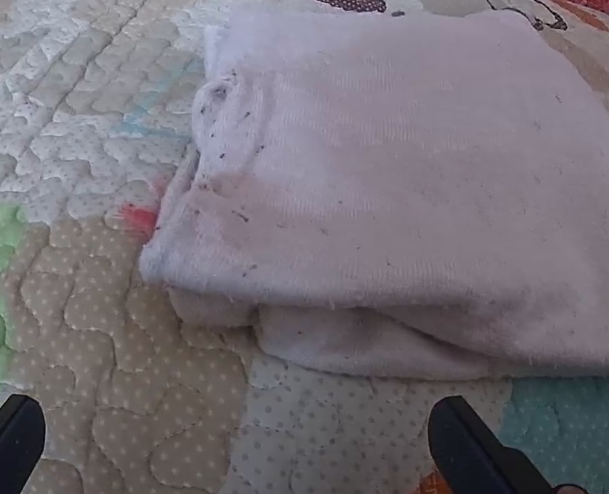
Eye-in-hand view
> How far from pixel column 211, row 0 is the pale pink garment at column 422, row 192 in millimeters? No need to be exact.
287mm.
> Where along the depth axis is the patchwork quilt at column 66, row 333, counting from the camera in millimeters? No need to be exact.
146mm.
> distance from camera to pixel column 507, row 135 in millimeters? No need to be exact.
168mm.
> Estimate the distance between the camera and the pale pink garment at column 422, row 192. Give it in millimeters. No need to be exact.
155mm.
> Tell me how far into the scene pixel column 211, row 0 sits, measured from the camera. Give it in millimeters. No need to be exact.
339mm.
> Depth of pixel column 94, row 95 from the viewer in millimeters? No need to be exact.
245mm.
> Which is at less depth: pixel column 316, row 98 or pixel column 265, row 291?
Pixel column 265, row 291.
